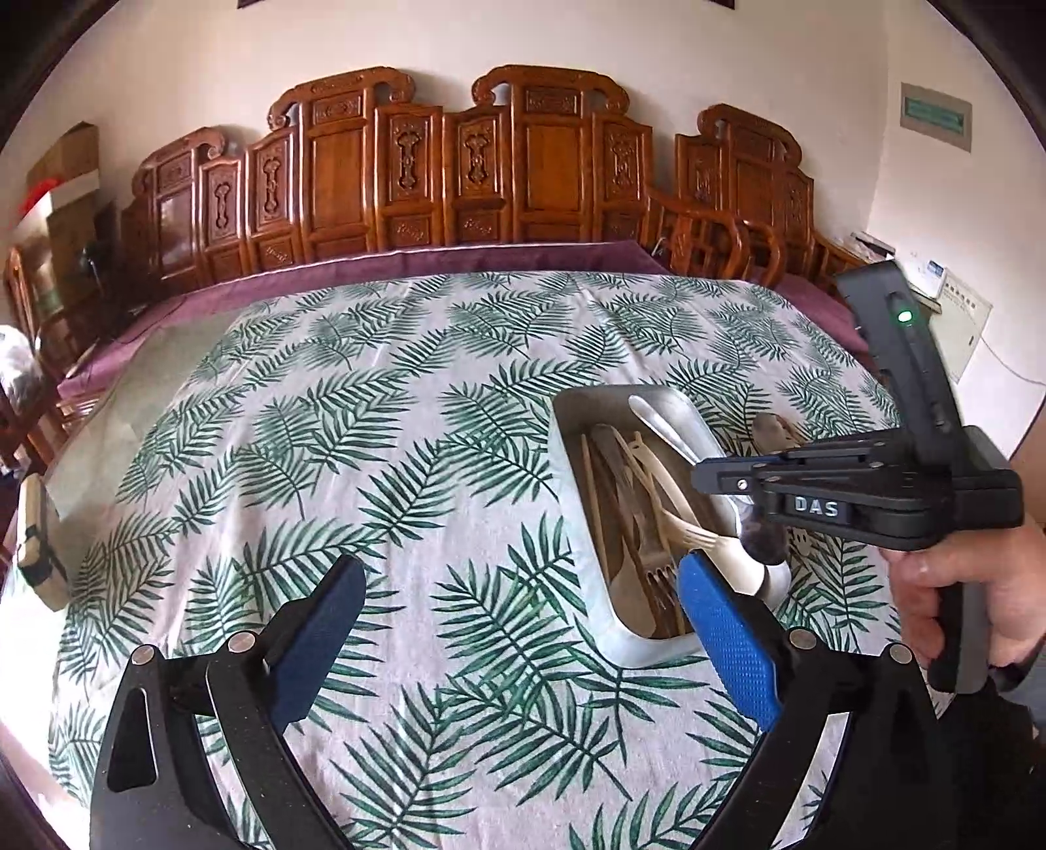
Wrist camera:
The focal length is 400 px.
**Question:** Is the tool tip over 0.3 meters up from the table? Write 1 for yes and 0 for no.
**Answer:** 0

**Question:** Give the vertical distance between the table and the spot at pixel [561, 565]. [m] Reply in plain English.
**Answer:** It's 0.000 meters up.

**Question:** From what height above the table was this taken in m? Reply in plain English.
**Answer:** It's 0.242 meters up.

